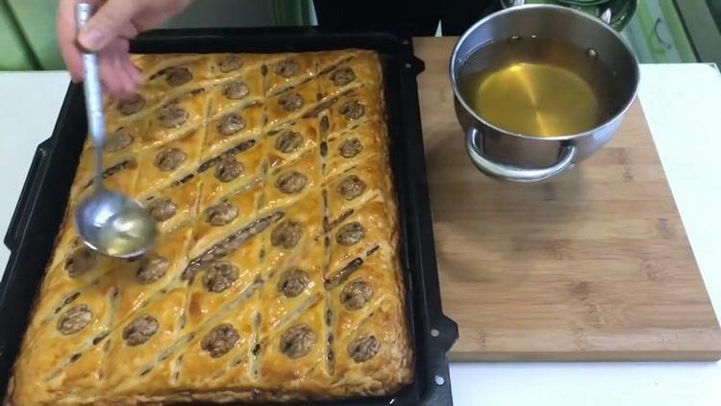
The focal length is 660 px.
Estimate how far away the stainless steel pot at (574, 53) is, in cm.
88.3
